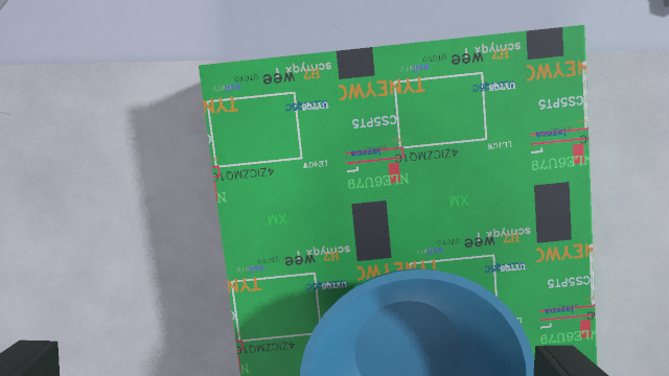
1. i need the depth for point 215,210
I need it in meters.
Estimated at 0.253 meters.
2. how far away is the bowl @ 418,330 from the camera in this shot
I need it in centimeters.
Close to 22.5 centimeters.
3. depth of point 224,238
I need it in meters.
Approximately 0.223 meters.
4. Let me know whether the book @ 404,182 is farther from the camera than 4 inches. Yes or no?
yes
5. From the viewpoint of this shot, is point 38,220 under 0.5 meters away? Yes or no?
yes
